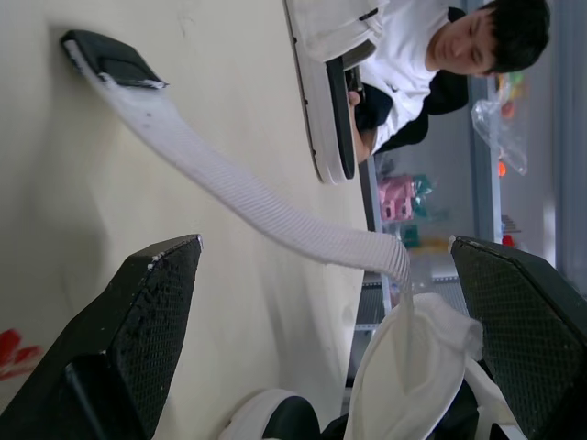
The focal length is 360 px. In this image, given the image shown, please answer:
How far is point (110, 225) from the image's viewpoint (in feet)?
0.307

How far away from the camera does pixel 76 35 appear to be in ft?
0.273

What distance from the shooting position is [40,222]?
75 millimetres

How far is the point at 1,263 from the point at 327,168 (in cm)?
27.7

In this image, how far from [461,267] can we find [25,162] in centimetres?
10.8

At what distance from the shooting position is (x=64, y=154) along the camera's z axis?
8.2cm

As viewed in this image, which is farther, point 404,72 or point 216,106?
point 404,72

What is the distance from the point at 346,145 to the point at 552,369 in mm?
292

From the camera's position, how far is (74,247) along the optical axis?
8.2cm

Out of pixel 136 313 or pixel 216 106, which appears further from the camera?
pixel 216 106

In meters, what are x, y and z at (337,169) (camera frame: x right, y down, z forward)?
(0.039, -0.046, 0.326)

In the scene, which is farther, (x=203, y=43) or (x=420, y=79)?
(x=420, y=79)

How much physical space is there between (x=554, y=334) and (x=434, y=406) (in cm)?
3.8

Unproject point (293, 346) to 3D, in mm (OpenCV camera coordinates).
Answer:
(-1, 79, 222)

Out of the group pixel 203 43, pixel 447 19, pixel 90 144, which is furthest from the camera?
pixel 447 19

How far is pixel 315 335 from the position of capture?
0.275 metres

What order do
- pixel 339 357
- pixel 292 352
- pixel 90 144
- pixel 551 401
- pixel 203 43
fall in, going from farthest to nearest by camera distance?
pixel 339 357, pixel 292 352, pixel 203 43, pixel 90 144, pixel 551 401

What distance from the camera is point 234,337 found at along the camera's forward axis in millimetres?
152

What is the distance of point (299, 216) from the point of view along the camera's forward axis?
8.7 centimetres

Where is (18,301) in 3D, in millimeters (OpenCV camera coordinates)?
(-53, 16, 69)

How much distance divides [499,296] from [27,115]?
0.109 meters

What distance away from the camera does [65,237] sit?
8.0 centimetres

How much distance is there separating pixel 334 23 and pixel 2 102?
26.0 centimetres
